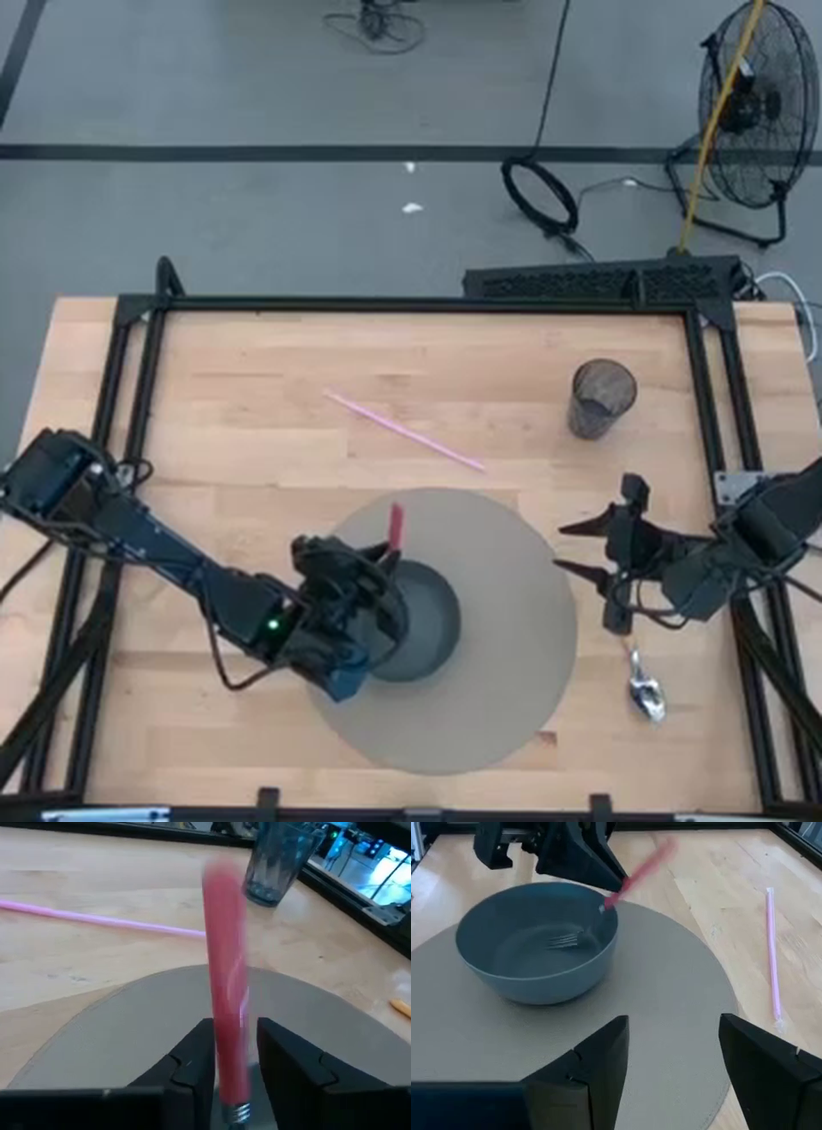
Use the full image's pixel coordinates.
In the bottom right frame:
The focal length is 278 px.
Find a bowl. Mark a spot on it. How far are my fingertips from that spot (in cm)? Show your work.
Where the fingertips would meet: pixel (673, 1025), depth ~ 10.9 cm
Bowl: pixel (535, 943), depth ~ 35.3 cm
Ahead = object depth - fingertip depth = 35.3 - 10.9 = 24.4 cm
Right of the fingertips ~ -15.2 cm
Down from the fingertips ~ -6.3 cm
Distance = sqrt(ahead**2 + right**2 + down**2) = sqrt(24.4**2 + (-15.2)**2 + (-6.3)**2) = 29.4 cm
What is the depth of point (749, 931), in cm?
40.0
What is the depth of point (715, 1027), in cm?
28.7
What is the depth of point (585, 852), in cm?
24.0
